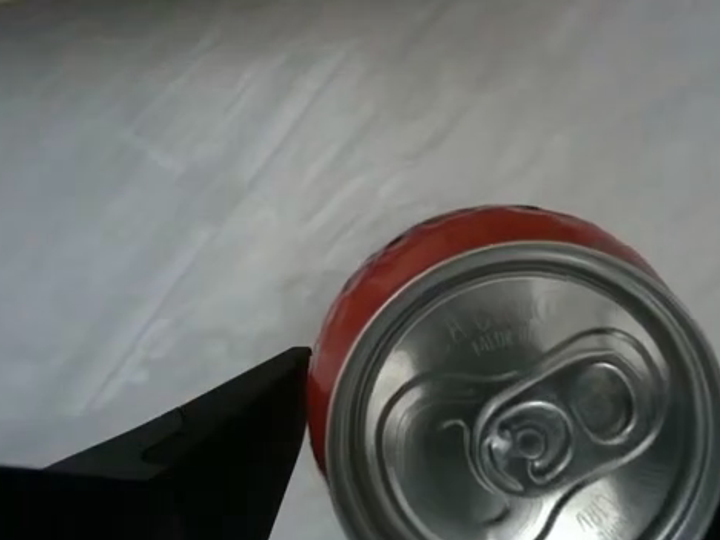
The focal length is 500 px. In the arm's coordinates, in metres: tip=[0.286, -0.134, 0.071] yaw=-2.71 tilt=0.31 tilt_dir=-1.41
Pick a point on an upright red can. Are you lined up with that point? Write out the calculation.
Upright red can: at (519, 414)
Going straight down, the gripper lands at: (469, 367)
Offset right in the image ≈ 0.000 m
Offset up in the image ≈ 0.002 m
Image right, in the arm's axes = (cos(yaw), sin(yaw)) = (cos(-2.71), sin(-2.71)) = (-0.908, -0.418)
Image up, in the arm's axes = (-sin(yaw), cos(yaw)) = (0.418, -0.908)
Move = offset right × image right + offset up × image up = 0.000 × (-0.908, -0.418) + 0.002 × (0.418, -0.908) = (0.001, -0.002) m
Target = tip + move = (0.286, -0.134) + (0.001, -0.002) = (0.287, -0.136) m
Length of the move = √(0.001² + (-0.002)²) = 0.002 m
Lined up (within 0.02 m)? 0.002 < 0.02, so yes
